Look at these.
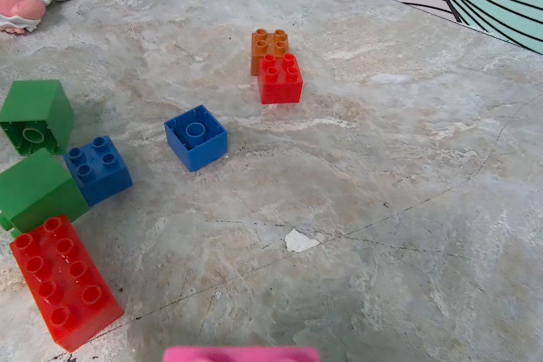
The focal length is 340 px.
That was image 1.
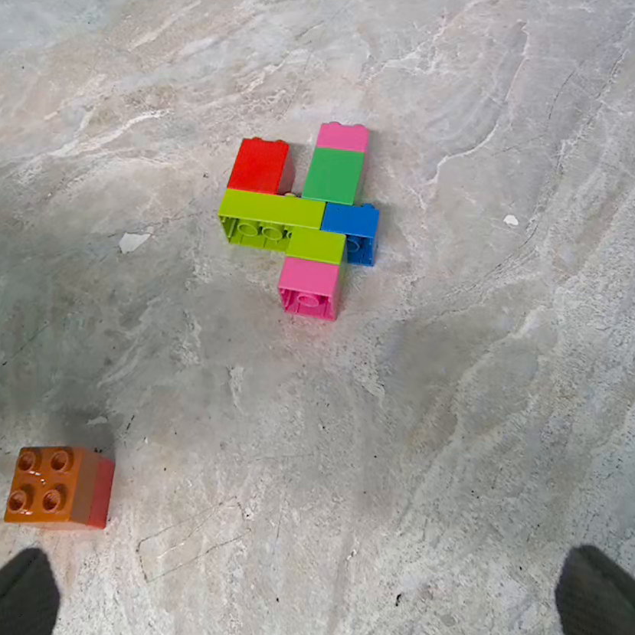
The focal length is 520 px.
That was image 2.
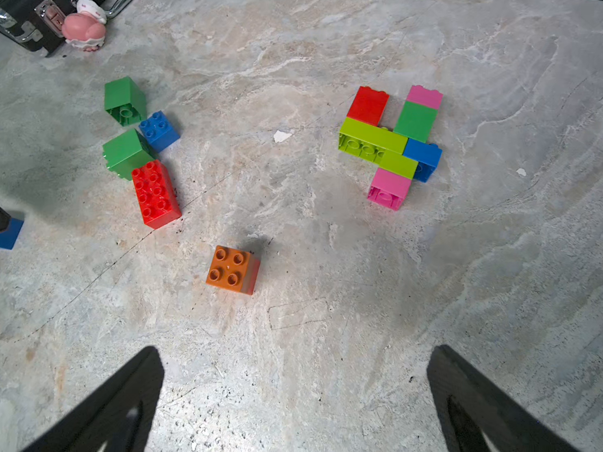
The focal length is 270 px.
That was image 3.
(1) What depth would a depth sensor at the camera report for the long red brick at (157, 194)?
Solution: 28.4 cm
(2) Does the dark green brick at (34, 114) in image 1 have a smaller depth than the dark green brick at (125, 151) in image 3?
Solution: Yes
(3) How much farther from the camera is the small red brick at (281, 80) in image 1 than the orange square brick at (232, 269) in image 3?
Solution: 4.7 cm
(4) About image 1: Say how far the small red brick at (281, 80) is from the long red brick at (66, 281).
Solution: 20.6 cm
